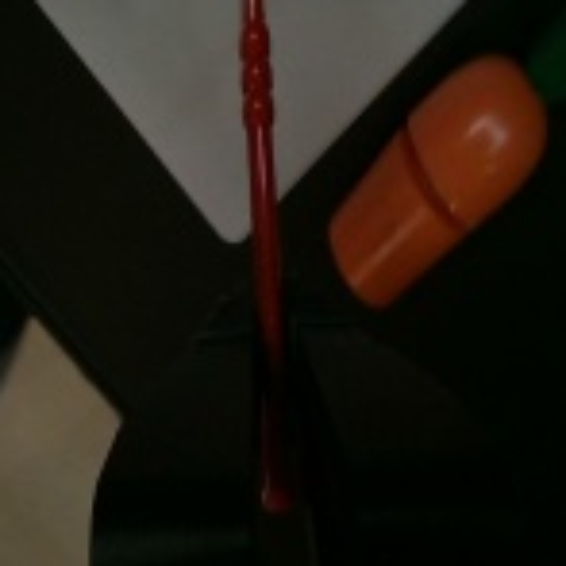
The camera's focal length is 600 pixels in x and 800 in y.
true distance pixel [263, 348] to pixel [525, 186] = 15.7 centimeters
distance from camera to pixel [94, 98] = 27.5 centimeters
pixel [360, 444] depth value = 8.1 centimeters
real distance pixel [94, 98] to pixel [487, 375] = 20.4 centimeters
